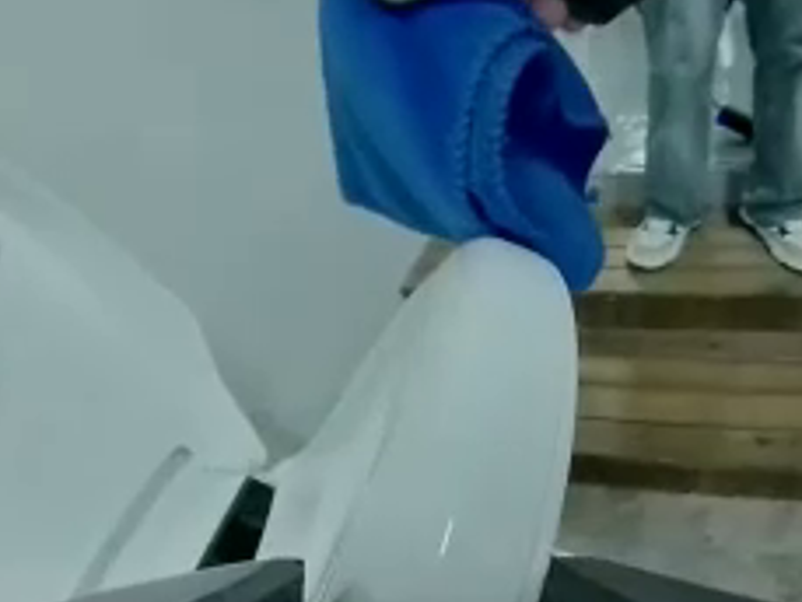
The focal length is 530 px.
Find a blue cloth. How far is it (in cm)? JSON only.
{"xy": [464, 120], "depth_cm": 15.0}
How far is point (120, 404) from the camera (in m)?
0.458
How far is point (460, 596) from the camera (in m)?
0.089
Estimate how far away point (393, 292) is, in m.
1.239
